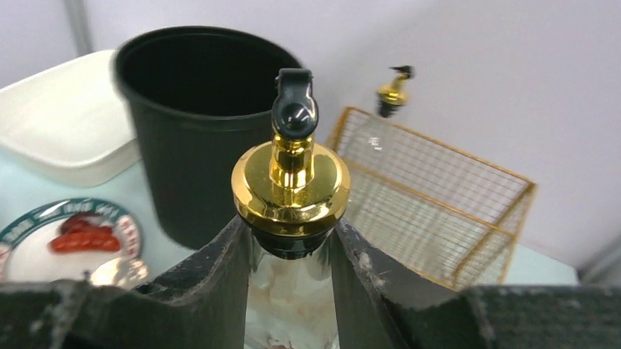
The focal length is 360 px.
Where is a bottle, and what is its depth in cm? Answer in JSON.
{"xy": [368, 147], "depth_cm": 45.3}
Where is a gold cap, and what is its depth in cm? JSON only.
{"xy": [290, 181], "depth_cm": 10.1}
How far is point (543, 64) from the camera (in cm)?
52.1
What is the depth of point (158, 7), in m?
0.732
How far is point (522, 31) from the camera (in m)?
0.508
